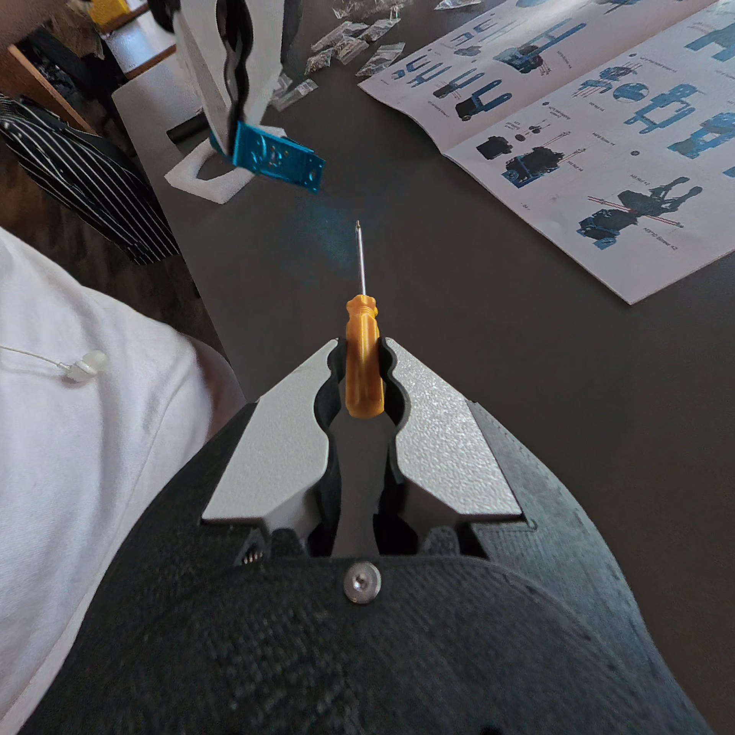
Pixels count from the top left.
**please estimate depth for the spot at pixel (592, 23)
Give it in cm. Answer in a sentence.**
Looking through the camera, the spot at pixel (592, 23) is about 28.6 cm away.

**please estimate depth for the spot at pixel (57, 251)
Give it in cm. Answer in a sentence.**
Looking through the camera, the spot at pixel (57, 251) is about 268.0 cm away.

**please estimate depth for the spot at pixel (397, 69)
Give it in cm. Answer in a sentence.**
Looking through the camera, the spot at pixel (397, 69) is about 37.7 cm away.

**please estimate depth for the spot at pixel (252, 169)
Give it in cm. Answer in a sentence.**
Looking through the camera, the spot at pixel (252, 169) is about 21.1 cm away.

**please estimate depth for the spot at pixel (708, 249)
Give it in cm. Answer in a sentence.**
Looking through the camera, the spot at pixel (708, 249) is about 18.1 cm away.

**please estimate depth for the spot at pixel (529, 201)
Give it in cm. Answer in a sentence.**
Looking through the camera, the spot at pixel (529, 201) is about 23.2 cm away.

